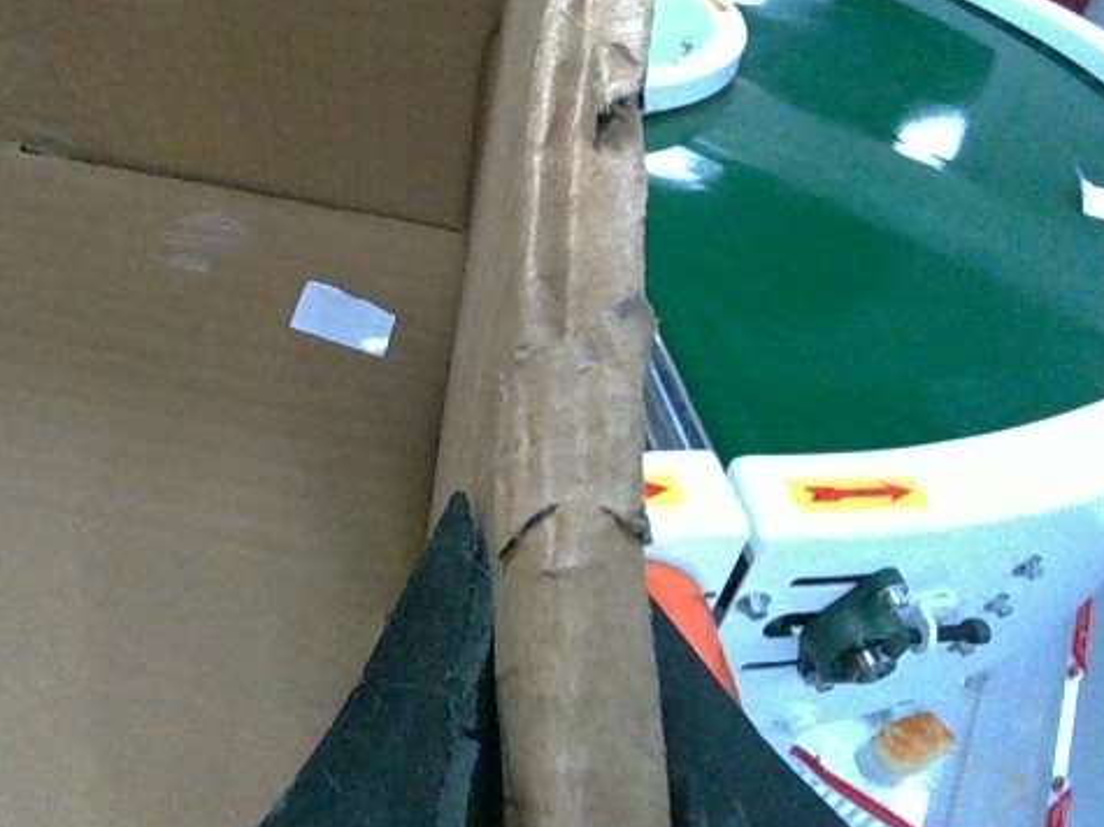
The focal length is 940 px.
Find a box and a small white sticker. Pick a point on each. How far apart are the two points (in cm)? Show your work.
Box: at (98, 45), depth ≈ 26.2 cm
Small white sticker: at (326, 312), depth ≈ 29.1 cm
Gap in the image plane ≈ 9.7 cm
Depth gap = 29.1 - 26.2 = 2.9 cm
Straight-line distance = sqrt(gap in the image plane^2 + depth gap^2) = sqrt(9.7^2 + 2.9^2) = 10.1 cm
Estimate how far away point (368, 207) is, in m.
0.307
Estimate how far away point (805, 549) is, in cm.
50.0
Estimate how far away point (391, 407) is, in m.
0.276
